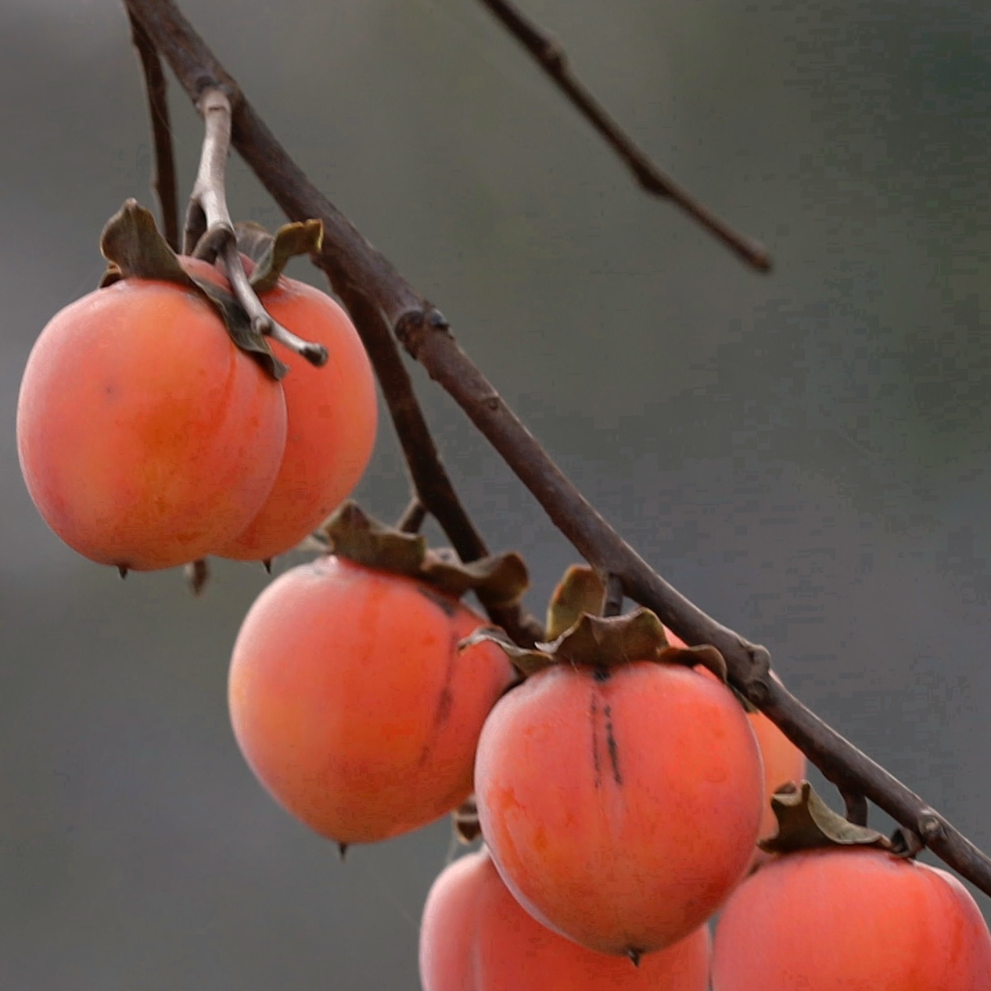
**Measure the dried calyx at 597,635 to the orange persimmon fruit at 146,425, straight line.
(A) 3.3 cm
(B) 8.7 cm
(C) 5.4 cm
(D) 2.1 cm**
(B) 8.7 cm

**Measure the cluster of persimmons at 497,732 to the persimmon at 619,790, straight line.
(A) 1.7 cm
(B) 3.2 cm
(C) 6.2 cm
(D) 12.0 cm**
(B) 3.2 cm

**Measure the spot at pixel 131,476 to the spot at pixel 190,310, straight line.
(A) 5.0 cm
(B) 12.7 cm
(C) 8.0 cm
(D) 3.2 cm**
(D) 3.2 cm

**Measure the spot at pixel 333,613 to the spot at pixel 189,511, straight line.
(A) 4.9 cm
(B) 0.5 cm
(C) 1.1 cm
(D) 2.3 cm**
(A) 4.9 cm

